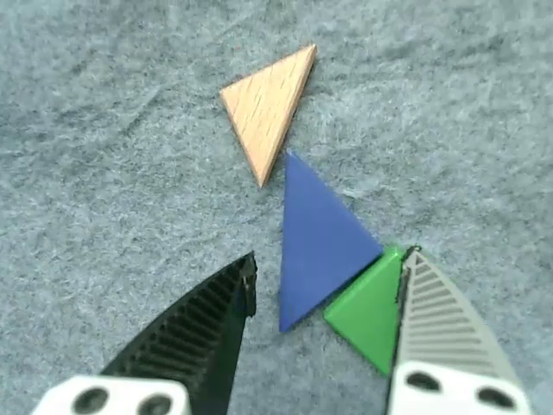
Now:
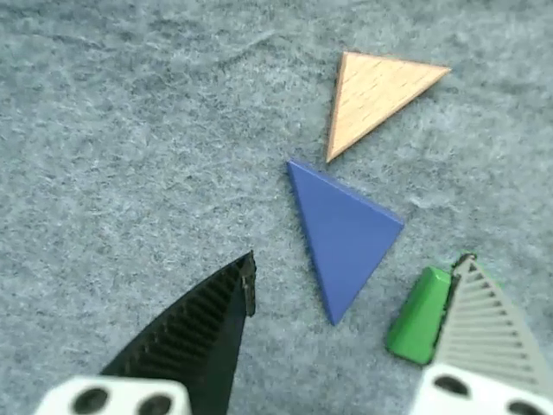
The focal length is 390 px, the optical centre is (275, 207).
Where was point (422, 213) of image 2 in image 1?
[361, 202]
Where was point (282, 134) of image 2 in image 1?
[199, 173]
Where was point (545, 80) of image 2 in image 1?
[429, 32]
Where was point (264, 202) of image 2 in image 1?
[209, 241]
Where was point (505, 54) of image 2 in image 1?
[377, 24]
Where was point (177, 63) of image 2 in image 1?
[89, 144]
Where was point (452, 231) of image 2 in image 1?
[399, 210]
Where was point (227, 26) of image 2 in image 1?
[118, 98]
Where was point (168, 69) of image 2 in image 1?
[83, 152]
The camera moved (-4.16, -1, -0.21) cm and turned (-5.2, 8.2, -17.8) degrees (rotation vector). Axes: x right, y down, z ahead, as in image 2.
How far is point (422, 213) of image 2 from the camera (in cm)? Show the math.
Same point in image 1: (361, 202)
Lens distortion: small
Without the rotation = (361, 202) rotated by (5.2, -8.2, 17.8) degrees = (308, 185)
Disparity in x = 308 - 422 = -114 px
Pixels from centre = 308 - 275 = 33 px
Depth = (focal length * move right - pixels from centre * move ahead) / disparity = (390 * (-4.16) - 33 * (-0.21)) / (-114) = (-1622.4 - (-6.93)) / (-114) = -1615.47 / (-114) = 14.2 cm
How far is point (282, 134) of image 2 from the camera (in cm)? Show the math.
Same point in image 1: (199, 173)
Lens distortion: small
Without the rotation = (199, 173) rotated by (5.2, -8.2, 17.8) degrees = (159, 104)
Disparity in x = 159 - 282 = -123 px
Pixels from centre = 159 - 275 = -116 px
Depth = (focal length * move right - pixels from centre * move ahead) / disparity = (390 * (-4.16) - (-116) * (-0.21)) / (-123) = (-1622.4 - 24.36) / (-123) = -1646.76 / (-123) = 13.4 cm
